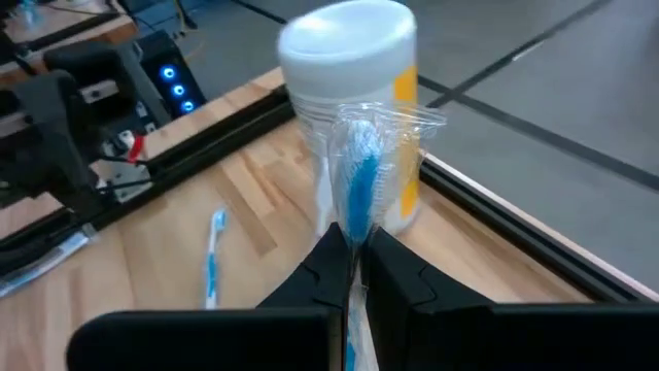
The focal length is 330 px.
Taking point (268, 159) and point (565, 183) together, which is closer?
point (268, 159)

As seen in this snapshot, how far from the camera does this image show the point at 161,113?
61.49 inches

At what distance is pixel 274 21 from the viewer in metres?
3.213

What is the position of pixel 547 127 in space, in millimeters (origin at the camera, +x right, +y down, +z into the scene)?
(1037, -262, 1570)

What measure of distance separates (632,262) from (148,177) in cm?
142.7

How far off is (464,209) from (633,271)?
3.690 feet

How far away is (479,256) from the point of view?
1.079ft

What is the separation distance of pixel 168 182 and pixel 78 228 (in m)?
0.127

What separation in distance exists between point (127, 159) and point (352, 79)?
1.386 feet

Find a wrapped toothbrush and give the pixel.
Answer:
[357,196]

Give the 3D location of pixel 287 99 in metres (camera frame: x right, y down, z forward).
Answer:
(-0.069, -0.144, 0.580)

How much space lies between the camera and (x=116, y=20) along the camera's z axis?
1.219m

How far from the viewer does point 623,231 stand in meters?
1.166

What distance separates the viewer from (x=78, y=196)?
0.438 meters

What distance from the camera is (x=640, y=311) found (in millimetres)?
35

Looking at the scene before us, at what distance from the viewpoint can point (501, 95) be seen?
1.793 meters

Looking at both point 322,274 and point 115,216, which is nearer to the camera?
point 322,274
